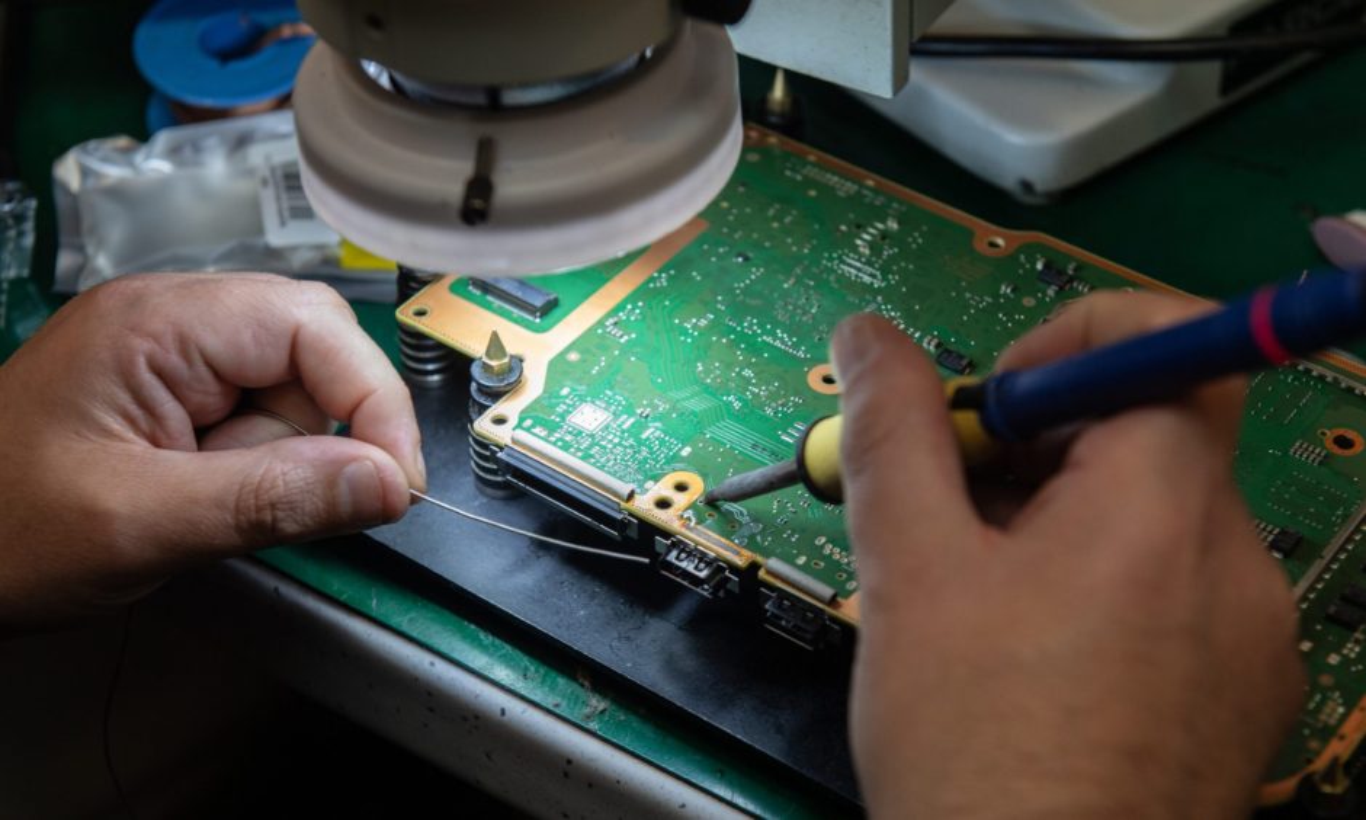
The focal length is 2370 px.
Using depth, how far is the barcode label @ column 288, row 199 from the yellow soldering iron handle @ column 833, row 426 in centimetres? About 25 cm.
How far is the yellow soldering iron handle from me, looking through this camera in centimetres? 50 cm or so.
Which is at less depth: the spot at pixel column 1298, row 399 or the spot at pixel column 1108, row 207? Going with the spot at pixel column 1298, row 399.
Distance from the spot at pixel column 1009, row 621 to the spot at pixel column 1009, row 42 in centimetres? They're about 26 cm apart.
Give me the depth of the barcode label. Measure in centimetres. About 69 cm.
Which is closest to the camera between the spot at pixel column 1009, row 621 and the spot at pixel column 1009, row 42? The spot at pixel column 1009, row 621 is closer to the camera.
